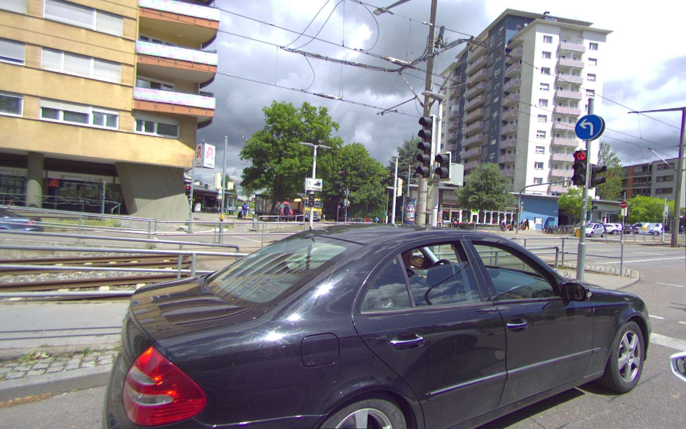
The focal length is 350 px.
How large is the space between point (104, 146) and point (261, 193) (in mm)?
13548

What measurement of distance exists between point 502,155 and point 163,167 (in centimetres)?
6224

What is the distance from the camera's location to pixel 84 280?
23.4 feet

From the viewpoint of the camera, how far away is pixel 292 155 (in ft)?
98.2

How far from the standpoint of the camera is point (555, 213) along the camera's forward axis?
61507 millimetres

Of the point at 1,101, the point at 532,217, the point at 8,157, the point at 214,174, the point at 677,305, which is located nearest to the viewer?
the point at 677,305

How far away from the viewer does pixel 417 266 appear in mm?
4029

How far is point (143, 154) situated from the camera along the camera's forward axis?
2249 cm

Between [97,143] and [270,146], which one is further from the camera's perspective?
[270,146]

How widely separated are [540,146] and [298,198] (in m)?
46.9

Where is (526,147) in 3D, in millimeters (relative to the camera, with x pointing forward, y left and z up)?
(64070, -32902, 12173)

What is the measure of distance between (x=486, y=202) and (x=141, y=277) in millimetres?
48293

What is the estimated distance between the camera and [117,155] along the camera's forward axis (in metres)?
21.9

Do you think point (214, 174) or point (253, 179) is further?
point (253, 179)

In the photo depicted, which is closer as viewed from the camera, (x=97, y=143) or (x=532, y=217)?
(x=97, y=143)

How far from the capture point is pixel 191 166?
20.4 m

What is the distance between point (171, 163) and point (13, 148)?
8.57 metres

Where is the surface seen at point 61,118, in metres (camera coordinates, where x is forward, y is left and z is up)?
(20.64, 16.69, 5.54)

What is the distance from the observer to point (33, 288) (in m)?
6.69

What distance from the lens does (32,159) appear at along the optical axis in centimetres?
2072

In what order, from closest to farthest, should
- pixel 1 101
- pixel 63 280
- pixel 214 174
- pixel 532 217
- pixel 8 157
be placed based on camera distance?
pixel 63 280 < pixel 214 174 < pixel 1 101 < pixel 8 157 < pixel 532 217

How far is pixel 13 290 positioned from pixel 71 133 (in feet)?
60.8

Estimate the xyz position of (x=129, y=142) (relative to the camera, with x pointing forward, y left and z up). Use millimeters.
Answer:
(22093, 13582, 4521)
